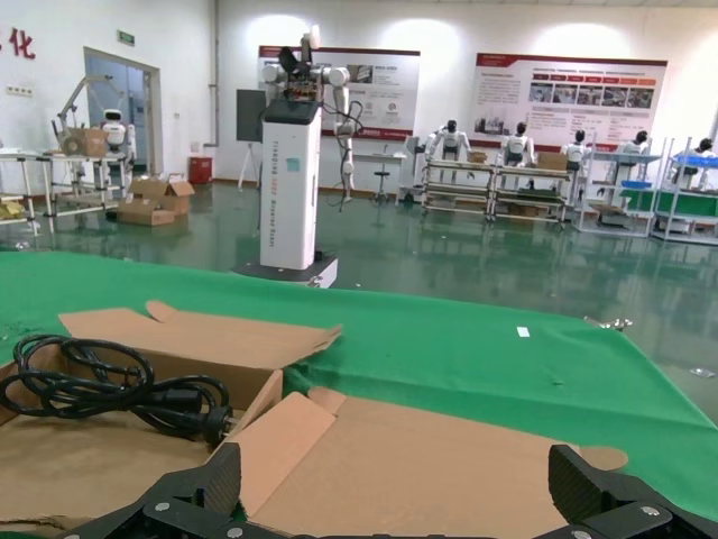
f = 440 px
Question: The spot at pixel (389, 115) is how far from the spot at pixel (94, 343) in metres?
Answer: 6.41 m

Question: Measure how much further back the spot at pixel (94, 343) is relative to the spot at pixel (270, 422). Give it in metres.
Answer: 0.08 m

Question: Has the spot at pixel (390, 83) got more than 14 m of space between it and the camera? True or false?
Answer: false

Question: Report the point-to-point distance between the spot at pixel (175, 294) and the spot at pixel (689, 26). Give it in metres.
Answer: 7.20 m

